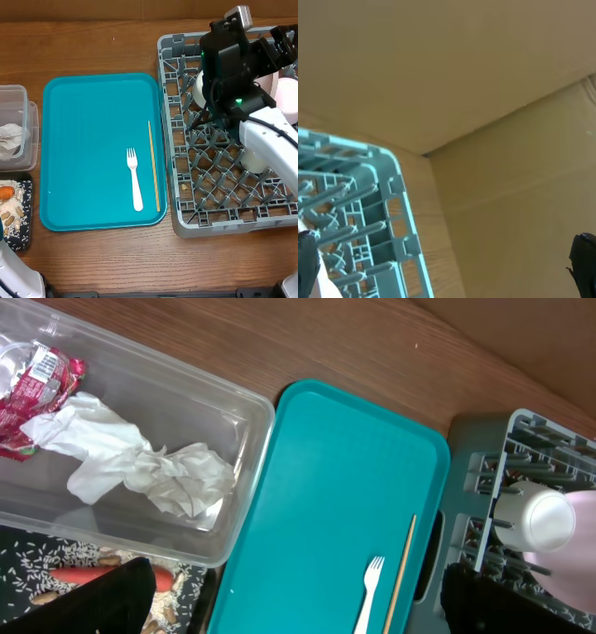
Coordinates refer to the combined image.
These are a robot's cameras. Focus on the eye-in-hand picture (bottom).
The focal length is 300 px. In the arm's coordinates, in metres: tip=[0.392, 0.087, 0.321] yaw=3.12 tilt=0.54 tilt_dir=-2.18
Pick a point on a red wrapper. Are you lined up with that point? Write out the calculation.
Red wrapper: pixel (38, 387)
Where the gripper would land: (222, 490)
Error right in the image ≈ -0.178 m
Error up in the image ≈ 0.106 m
Image right, in the arm's axes = (cos(yaw), sin(yaw)) = (cos(3.12), sin(3.12)) = (-1.000, 0.022)
Image up, in the arm's axes = (-sin(yaw), cos(yaw)) = (-0.022, -1.000)
Move = error right × image right + error up × image up = -0.178 × (-1.000, 0.022) + 0.106 × (-0.022, -1.000) = (0.176, -0.110) m
New position = tip + move = (0.392, 0.087) + (0.176, -0.110) = (0.568, -0.023) m
Length of the move = √(0.176² + (-0.110)²) = 0.208 m
Lined up (within 0.02 m)? 0.208 ≥ 0.02, so no
